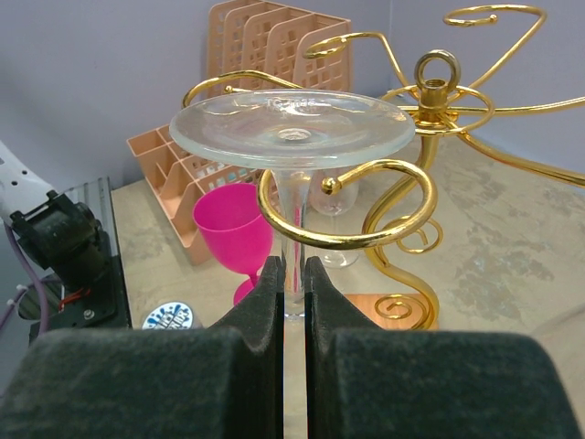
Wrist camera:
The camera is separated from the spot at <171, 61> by 711 mm.
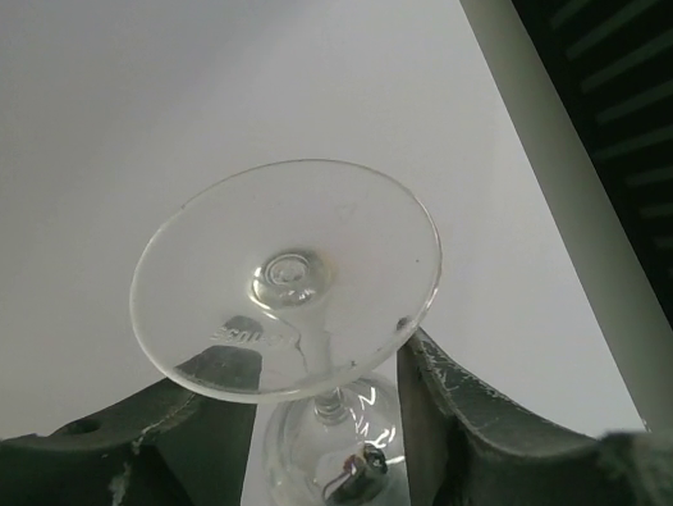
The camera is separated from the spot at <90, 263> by 607 mm.
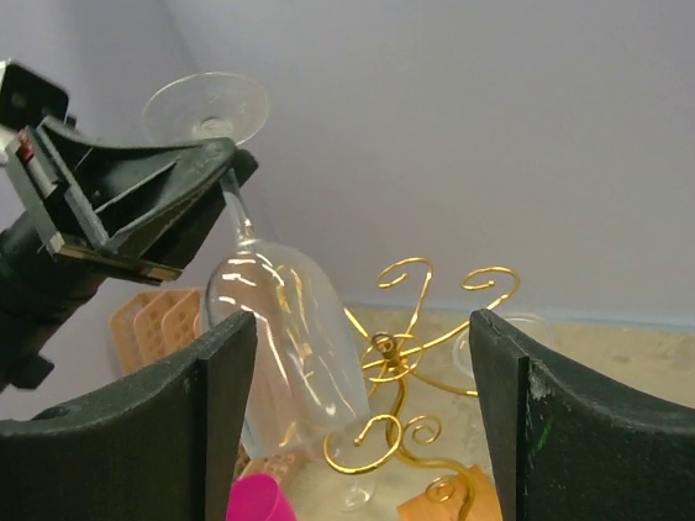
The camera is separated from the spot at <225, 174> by 253 mm.
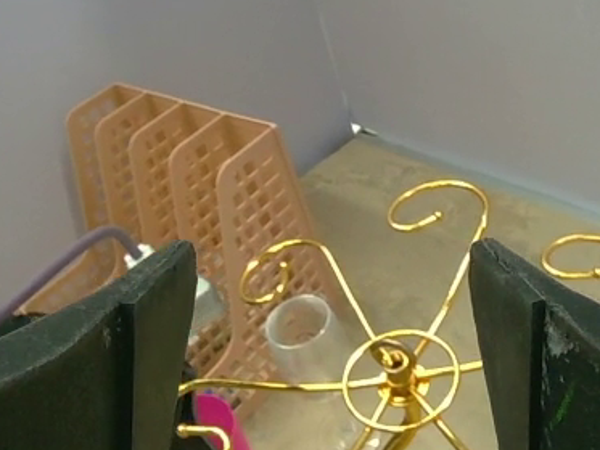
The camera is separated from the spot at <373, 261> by 837 mm.
